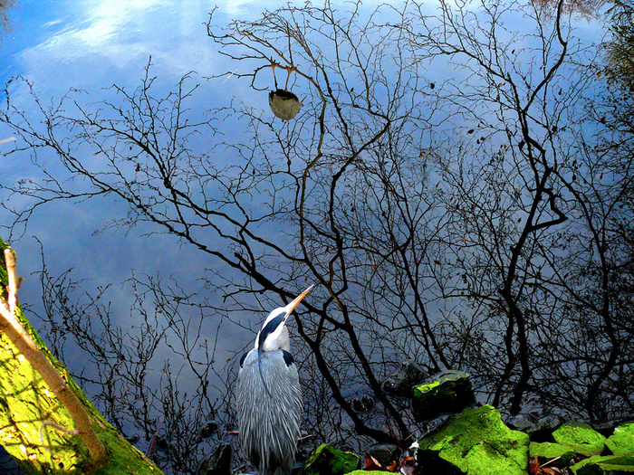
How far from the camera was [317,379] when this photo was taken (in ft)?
12.4

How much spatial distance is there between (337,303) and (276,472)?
170cm

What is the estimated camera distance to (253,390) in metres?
2.11

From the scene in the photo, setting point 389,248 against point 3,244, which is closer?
point 3,244

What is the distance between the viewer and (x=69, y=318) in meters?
3.60

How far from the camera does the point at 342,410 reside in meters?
3.55

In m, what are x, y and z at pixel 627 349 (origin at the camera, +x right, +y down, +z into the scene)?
(2.41, 0.87, 3.42)

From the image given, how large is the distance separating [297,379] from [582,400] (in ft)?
8.10

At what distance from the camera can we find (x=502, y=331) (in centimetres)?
380

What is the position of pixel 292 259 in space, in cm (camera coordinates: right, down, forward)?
(-20, 18, 368)

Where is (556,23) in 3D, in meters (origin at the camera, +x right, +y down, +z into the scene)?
(1.70, -1.53, 3.12)

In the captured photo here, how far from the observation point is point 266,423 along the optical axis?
2.05 meters

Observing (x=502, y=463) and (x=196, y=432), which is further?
(x=196, y=432)

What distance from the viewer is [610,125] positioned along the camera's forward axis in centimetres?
379

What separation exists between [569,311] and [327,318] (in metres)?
2.02

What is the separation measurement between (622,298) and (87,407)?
3.93 m

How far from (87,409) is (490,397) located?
10.2ft

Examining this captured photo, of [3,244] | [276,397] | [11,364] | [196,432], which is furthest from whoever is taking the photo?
[196,432]

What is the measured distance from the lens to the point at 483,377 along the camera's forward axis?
3668mm

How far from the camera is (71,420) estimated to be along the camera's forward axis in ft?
4.50

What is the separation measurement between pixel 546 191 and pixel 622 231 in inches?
28.7

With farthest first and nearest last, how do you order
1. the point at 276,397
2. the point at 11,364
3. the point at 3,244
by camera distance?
the point at 276,397 → the point at 3,244 → the point at 11,364
